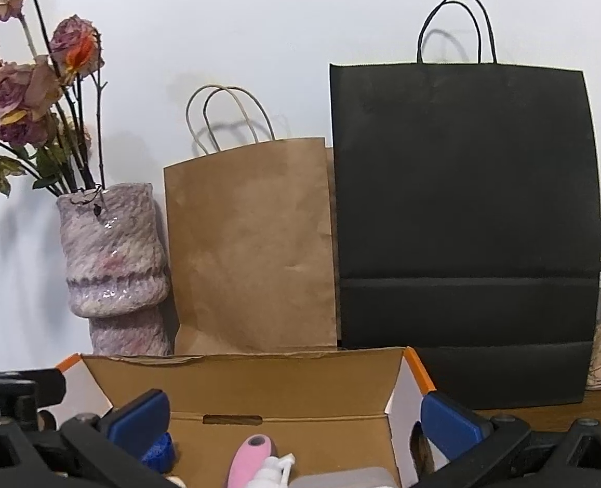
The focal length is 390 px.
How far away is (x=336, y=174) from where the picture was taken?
34.2 centimetres

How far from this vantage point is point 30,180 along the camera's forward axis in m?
0.564

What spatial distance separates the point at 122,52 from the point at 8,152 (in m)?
0.223

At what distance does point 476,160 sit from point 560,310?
15.9 centimetres

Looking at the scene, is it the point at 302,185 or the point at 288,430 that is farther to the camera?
the point at 302,185

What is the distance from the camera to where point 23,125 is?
314mm

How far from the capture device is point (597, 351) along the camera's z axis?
0.990 ft

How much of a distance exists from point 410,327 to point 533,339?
12.3 cm

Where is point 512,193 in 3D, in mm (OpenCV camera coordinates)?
(187, -51, 305)

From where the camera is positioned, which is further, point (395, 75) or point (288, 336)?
point (288, 336)

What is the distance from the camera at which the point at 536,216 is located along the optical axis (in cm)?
29.9

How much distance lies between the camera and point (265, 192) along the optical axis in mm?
405

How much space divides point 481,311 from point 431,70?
0.224 meters

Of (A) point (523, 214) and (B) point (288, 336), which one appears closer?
(A) point (523, 214)

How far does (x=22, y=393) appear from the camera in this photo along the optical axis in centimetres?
11.9

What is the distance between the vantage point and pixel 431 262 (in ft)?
1.075

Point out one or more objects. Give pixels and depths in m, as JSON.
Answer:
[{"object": "small white spray bottle", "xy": [270, 478], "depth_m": 0.207}]

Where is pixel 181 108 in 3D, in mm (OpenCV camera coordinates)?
(-158, -188, 484)
